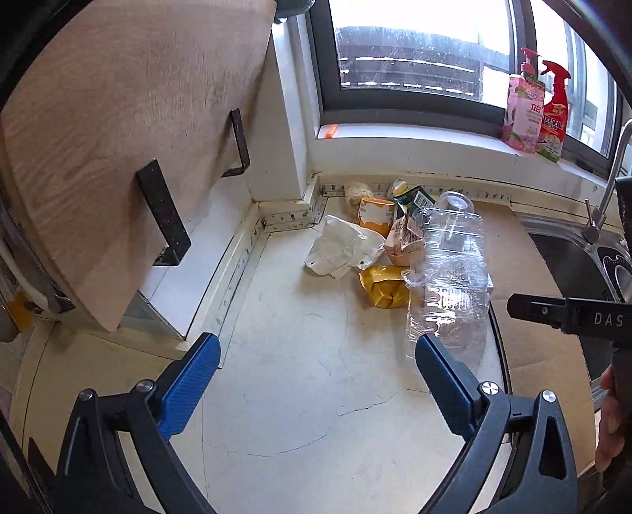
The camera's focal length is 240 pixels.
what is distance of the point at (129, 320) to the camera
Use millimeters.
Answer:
221
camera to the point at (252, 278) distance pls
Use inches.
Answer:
13.3
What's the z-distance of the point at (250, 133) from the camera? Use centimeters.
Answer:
30.0
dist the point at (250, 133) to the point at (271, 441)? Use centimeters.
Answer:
37.8
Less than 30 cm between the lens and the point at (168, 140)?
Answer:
yes
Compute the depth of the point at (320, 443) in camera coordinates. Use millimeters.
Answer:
185
